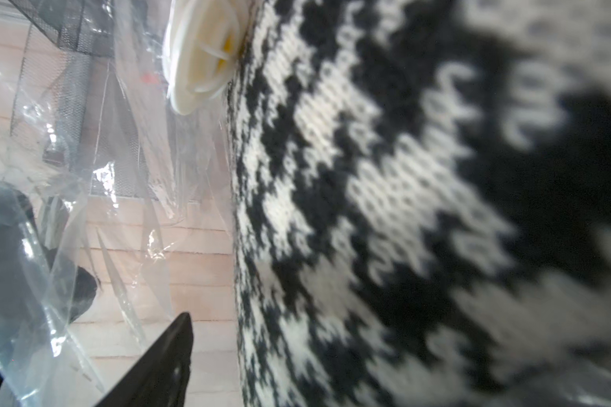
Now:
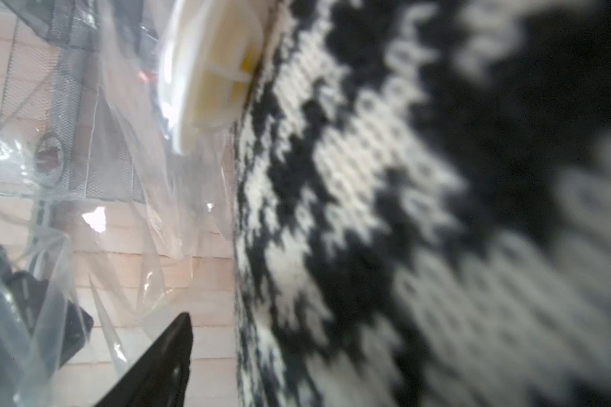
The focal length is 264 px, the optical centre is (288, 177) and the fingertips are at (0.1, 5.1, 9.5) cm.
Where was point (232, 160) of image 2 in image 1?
[230, 143]
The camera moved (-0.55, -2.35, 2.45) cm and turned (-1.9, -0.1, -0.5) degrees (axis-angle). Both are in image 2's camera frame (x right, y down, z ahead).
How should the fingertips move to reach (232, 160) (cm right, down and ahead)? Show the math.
Match in image 1: (230, 143)
Lens distortion: small, but non-square pixels can throw off triangulation
Estimated depth ≈ 13.3 cm
Right of the camera = (x - centre x) * depth / focal length = (232 - 288) * 13.3 / 264 = -2.8 cm
Down from the camera = (y - centre y) * depth / focal length = (160 - 177) * 13.3 / 264 = -0.9 cm
Offset = (right, down, depth) - fingertips = (-2.8, -0.9, 13.3) - (0.1, 5.1, 9.5) = (-2.9, -6.0, 3.8) cm
Would the fingertips close on that exact spot? no
